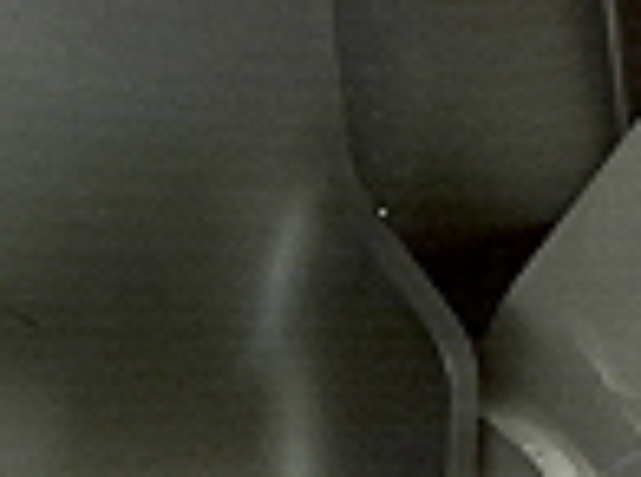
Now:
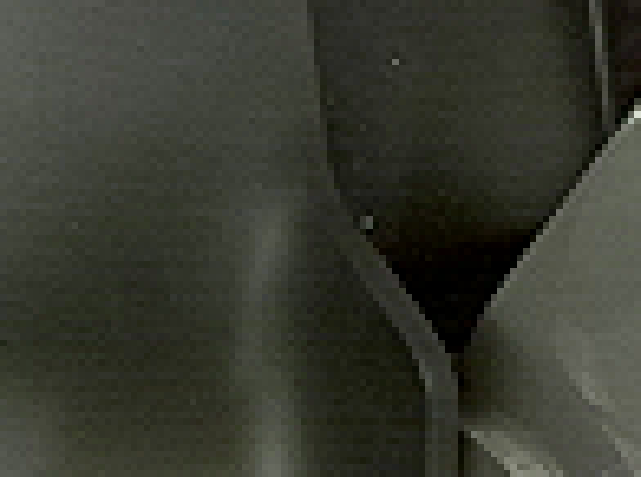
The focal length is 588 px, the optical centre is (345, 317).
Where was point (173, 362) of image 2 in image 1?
[193, 350]
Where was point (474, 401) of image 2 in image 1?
[494, 387]
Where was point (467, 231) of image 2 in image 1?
[482, 229]
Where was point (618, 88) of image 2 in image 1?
[630, 87]
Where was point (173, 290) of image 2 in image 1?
[194, 279]
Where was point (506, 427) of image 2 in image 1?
[527, 414]
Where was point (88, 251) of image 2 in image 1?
[112, 238]
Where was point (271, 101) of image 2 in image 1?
[292, 93]
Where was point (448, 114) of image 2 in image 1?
[464, 112]
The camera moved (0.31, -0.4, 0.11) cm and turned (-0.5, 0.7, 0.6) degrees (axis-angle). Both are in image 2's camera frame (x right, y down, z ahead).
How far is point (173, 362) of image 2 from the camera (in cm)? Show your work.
In image 1: (193, 350)
Lens distortion: small
Without the rotation = (193, 350) rotated by (0.5, -0.7, -0.6) degrees = (186, 347)
Parallax in y = 347 - 362 = -15 px
Pixels from centre = 347 - 317 = 30 px
Depth = (focal length * move down - pixels from centre * move ahead) / parallax = (588 * (-0.4) - 30 * 0.11) / (-15) = (-235.2 - 3.3) / (-15) = -238.5 / (-15) = 15.9 cm
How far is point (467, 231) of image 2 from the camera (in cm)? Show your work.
In image 1: (482, 229)
Lens distortion: small
Without the rotation = (482, 229) rotated by (0.5, -0.7, -0.6) degrees = (474, 223)
Parallax in y = 223 - 231 = -8 px, too small to triangulate
Depth ~ 24.4 cm
